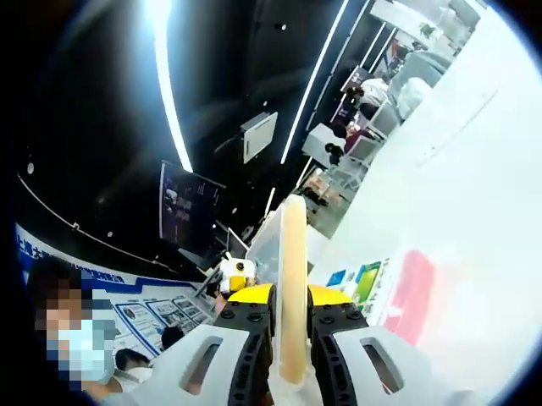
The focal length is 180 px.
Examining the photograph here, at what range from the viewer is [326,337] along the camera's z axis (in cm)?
5.6

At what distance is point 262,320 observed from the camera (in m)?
0.065

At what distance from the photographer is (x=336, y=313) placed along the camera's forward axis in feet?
0.225

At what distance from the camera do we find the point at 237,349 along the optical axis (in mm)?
48

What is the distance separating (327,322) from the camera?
6.3 centimetres
